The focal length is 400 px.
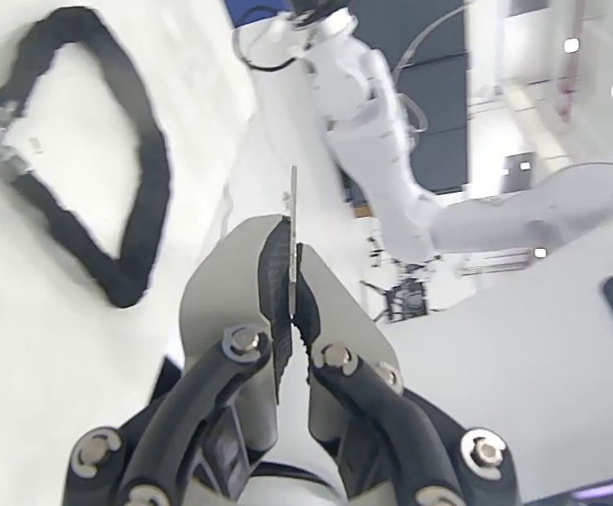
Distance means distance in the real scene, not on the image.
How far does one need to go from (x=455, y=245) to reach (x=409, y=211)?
9.5 cm

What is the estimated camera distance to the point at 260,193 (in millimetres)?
2446

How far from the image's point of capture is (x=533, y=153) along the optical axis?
6.035 metres

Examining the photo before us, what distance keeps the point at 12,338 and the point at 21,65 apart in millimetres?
175

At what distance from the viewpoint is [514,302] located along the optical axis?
1.389ft

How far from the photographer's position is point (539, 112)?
21.541ft

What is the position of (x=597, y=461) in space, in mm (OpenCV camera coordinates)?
(239, 170, 321)

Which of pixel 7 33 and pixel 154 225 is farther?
pixel 154 225

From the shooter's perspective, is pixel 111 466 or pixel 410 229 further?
pixel 410 229

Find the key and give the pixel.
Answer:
(293,196)

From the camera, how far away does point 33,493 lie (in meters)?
0.233

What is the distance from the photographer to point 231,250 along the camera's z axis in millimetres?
118

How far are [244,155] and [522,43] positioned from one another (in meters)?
6.217

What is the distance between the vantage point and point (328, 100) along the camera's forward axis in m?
0.548

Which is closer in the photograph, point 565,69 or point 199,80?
point 199,80

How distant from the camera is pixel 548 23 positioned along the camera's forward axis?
238.54 inches

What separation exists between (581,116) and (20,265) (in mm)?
7800

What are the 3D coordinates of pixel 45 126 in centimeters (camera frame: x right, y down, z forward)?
(-19.4, -9.4, 28.6)
